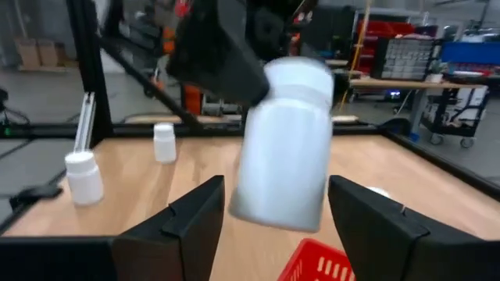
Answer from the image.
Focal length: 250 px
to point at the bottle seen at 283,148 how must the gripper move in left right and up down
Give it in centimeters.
0.3 cm to the right and 1.6 cm up
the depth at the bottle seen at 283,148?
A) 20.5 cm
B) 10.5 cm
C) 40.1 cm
B
